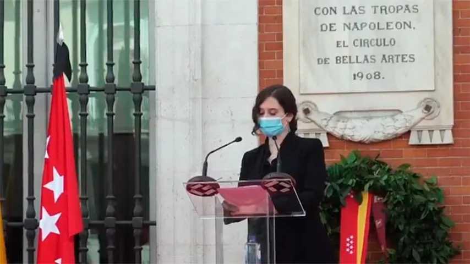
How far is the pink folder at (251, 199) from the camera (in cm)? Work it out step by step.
Edges: (218, 189), (276, 212)
Actual size parallel to the image plane ≈ 30.0 cm
Size in the image = √((276 - 218)² + (212 - 189)²) = 62 px
Focal length ≈ 1780 px
Depth = focal length · actual size / size in the image = 1780 · 30.0 / 62 = 861.3 cm
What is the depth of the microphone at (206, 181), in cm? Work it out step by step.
Edges: (239, 136), (196, 195)
Actual size parallel to the image plane ≈ 34.7 cm
Size in the image = √((239 - 196)² + (195 - 136)²) = 73 px
Depth = focal length · actual size / size in the image = 1780 · 34.7 / 73 = 846.1 cm
